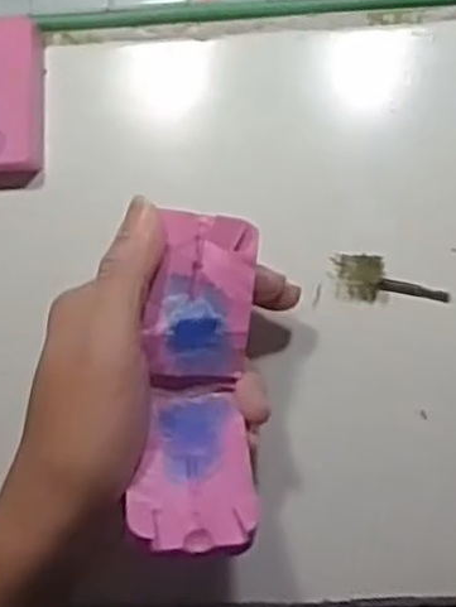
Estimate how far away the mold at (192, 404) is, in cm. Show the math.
Endpoints: (189, 211), (189, 555)
Physical size ≈ 12.9 cm
Apparent size = 555 − 211 = 344 px
Focal length ≈ 860 px
Depth = focal length × physical size ÷ apparent size = 860 × 12.9 ÷ 344 = 32.2 cm
